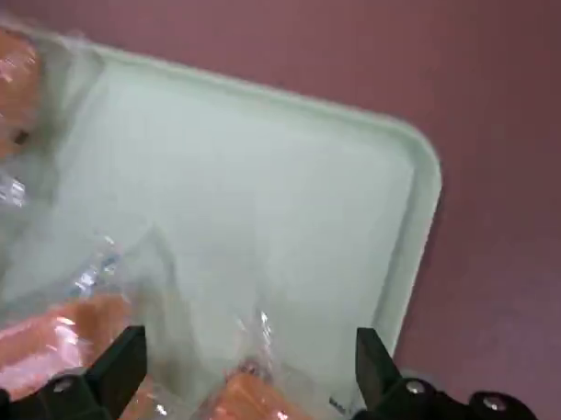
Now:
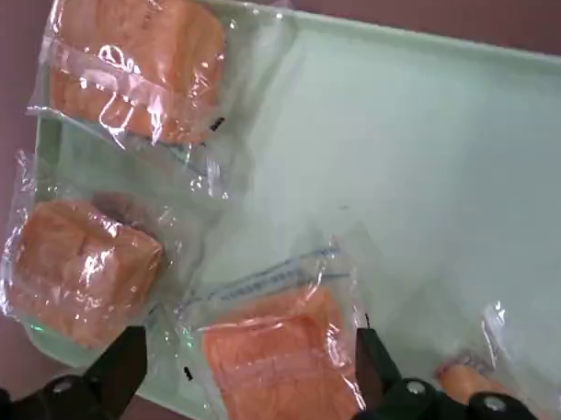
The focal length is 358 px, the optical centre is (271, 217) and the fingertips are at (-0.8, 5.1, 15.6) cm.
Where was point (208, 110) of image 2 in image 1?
[10, 125]
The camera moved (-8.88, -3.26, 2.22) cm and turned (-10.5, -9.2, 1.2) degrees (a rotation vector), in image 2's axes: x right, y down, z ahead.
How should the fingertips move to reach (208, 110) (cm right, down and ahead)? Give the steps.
Same point in image 1: (10, 125)
Lens distortion: small
With the camera's turn undone = (10, 125) rotated by (10.5, 9.2, -1.2) degrees = (75, 69)
Shift in x = 75 - 208 = -133 px
Pixels from centre = 75 - 271 = -196 px
Depth = (focal length · move right - pixels from centre · move ahead) / shift = (358 · (-8.88) - (-196) · 2.22) / (-133) = (-3179.04 - (-435.12)) / (-133) = -2743.92 / (-133) = 20.6 cm
Right of the camera = (x - centre x) · depth / focal length = (208 - 271) · 20.6 / 358 = -3.6 cm
Down from the camera = (y - centre y) · depth / focal length = (110 - 217) · 20.6 / 358 = -6.2 cm
From the fingertips = (right, down, depth) - fingertips = (-3.6, -6.2, 20.6) - (-0.8, 5.1, 15.6) = (-2.8, -11.3, 5.0) cm
Between the fingers? no
